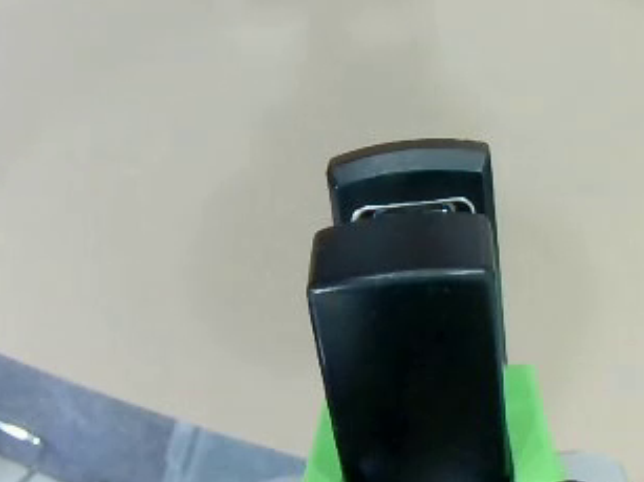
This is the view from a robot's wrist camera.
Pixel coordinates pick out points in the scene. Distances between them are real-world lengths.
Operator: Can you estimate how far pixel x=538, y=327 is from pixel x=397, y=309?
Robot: roughly 343 millimeters
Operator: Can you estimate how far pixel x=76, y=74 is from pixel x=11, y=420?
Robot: roughly 1423 millimeters
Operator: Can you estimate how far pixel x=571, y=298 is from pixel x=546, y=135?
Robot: roughly 97 millimeters
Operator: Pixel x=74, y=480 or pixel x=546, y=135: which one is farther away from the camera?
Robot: pixel x=74, y=480
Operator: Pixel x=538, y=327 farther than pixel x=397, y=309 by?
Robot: roughly 321 millimeters
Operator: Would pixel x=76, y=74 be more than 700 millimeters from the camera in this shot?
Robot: no
